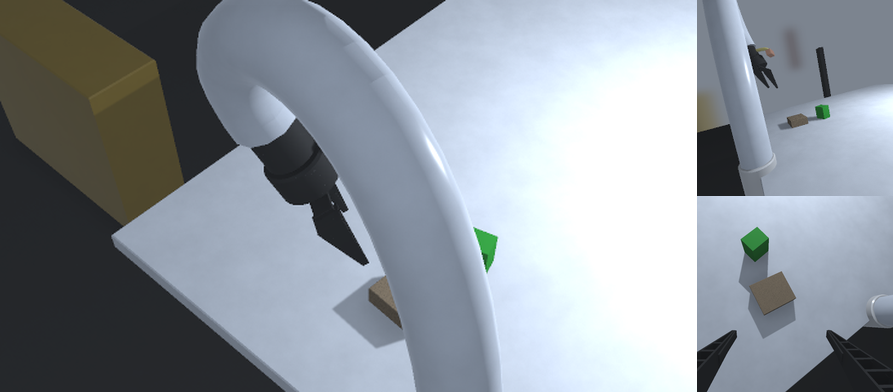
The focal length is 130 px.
Query: How do point (891, 229) and the box at pixel (772, 292) compare, which is closer to the camera?
Result: The box at pixel (772, 292)
Query: What depth does the camera see the block at pixel (755, 244) at?
Result: 0.272 m
Query: How far back from the lens is point (792, 381)?
Result: 0.284 m
Query: Point (773, 263) and point (723, 315): which one is nearer to the camera?
Result: Point (723, 315)
Query: Which one is more in the foreground, point (705, 232) or point (886, 215)?
Result: Point (705, 232)
Query: I'd like the distance from the camera to point (782, 332).
Result: 0.300 m
